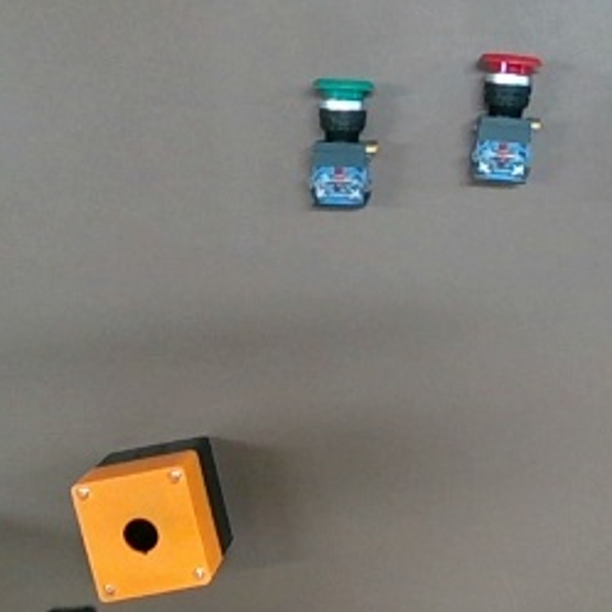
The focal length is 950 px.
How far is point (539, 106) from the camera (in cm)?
60.7
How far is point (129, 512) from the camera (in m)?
0.581
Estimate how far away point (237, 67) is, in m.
0.605
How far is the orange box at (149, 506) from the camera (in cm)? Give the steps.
Physical span ≈ 8.8 cm
Opposite edges: (137, 451), (169, 589)
Apparent span = √((169 − 137)² + (589 − 451)²) = 142 px
Depth = focal length × physical span / apparent span = 950 × 8.8 / 142 = 58.9 cm
